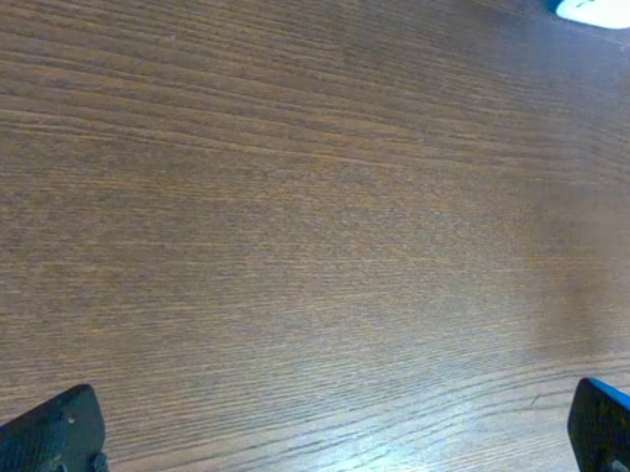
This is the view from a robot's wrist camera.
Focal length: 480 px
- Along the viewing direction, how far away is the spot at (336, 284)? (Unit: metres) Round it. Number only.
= 0.26
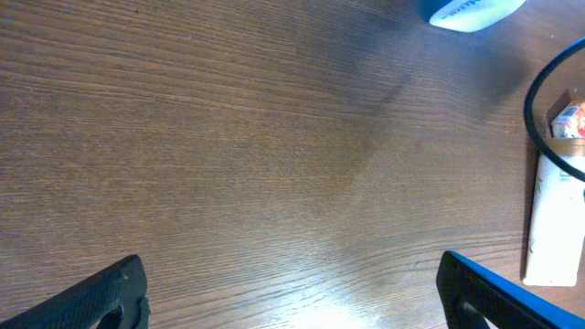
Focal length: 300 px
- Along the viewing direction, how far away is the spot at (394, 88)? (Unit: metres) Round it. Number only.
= 0.31
